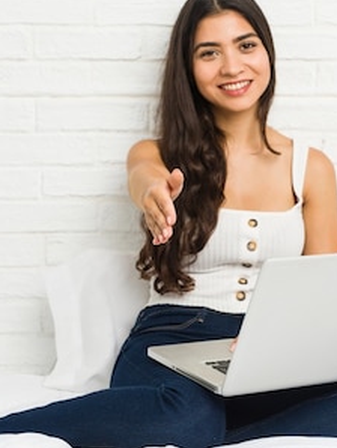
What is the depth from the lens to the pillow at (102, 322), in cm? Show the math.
Edge pixels: (95, 249), (95, 391)
Actual size across the view ~ 30.6 cm
Apparent size = 391 - 249 = 142 px
Focal length ~ 980 px
Depth = focal length * actual size / apparent size = 980 * 30.6 / 142 = 211.2 cm
